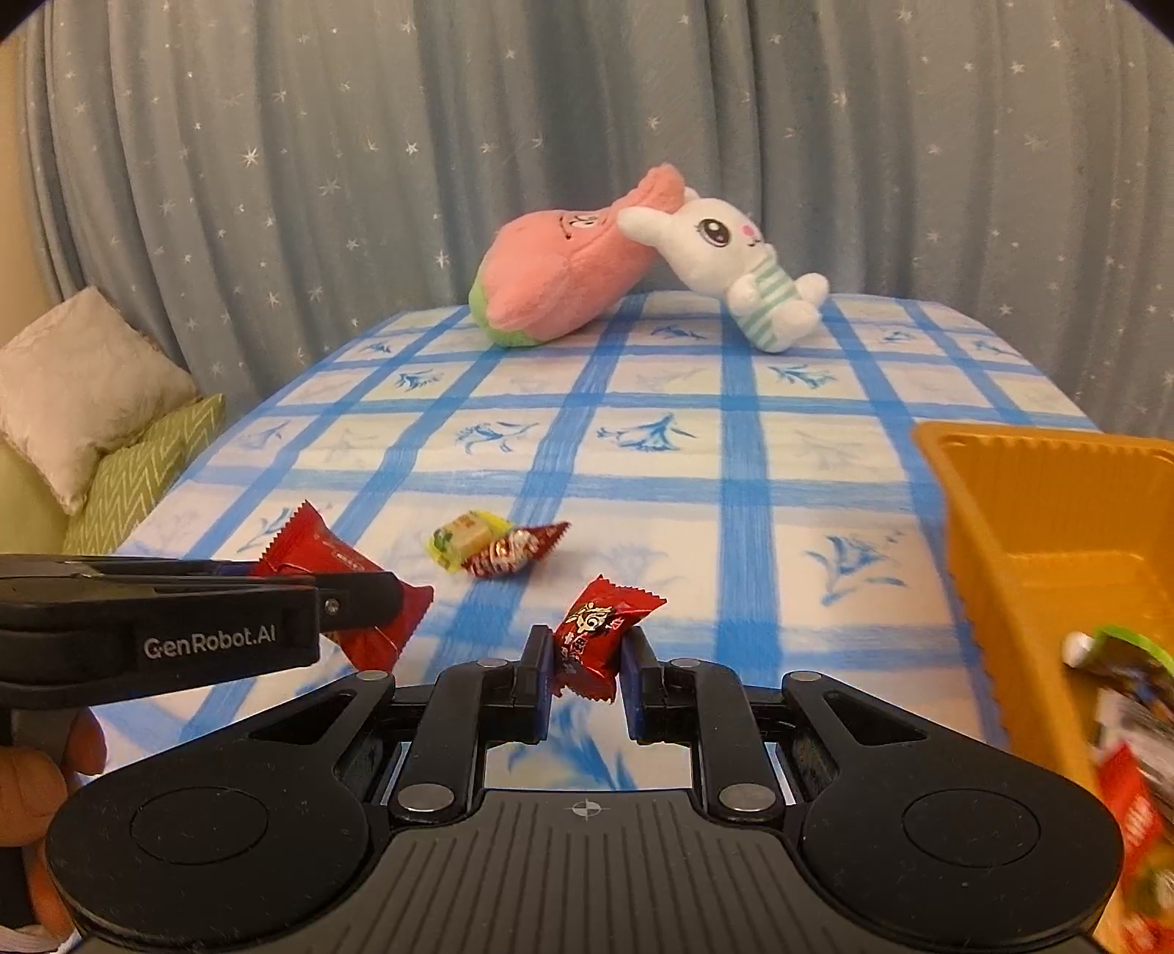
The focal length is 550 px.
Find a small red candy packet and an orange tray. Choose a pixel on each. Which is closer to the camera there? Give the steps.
Small red candy packet: at (597, 630), depth: about 13.1 cm
Orange tray: at (1026, 514), depth: about 21.3 cm
Depths: 13.1 < 21.3
Answer: small red candy packet
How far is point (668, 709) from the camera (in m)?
0.090
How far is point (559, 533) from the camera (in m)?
0.257
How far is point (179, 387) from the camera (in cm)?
89.4
